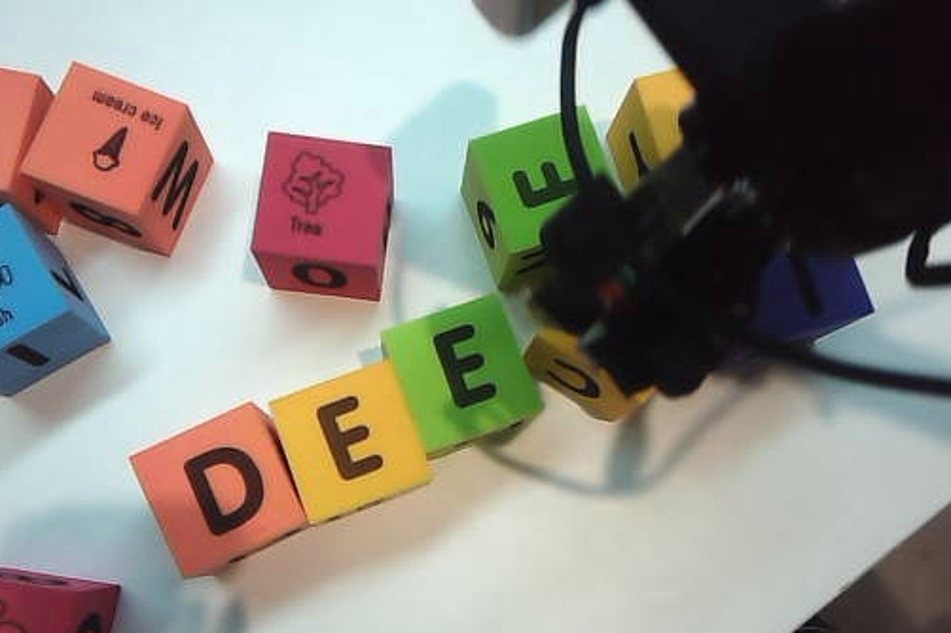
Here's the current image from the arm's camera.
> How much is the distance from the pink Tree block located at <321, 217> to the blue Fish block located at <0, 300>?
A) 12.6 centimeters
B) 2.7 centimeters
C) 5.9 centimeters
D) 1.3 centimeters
A
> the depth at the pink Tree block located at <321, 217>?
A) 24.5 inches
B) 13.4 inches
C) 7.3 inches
B
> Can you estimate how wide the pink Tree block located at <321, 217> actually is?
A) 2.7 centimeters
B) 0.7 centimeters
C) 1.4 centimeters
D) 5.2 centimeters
D
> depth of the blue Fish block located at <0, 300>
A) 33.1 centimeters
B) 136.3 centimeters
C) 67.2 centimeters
A
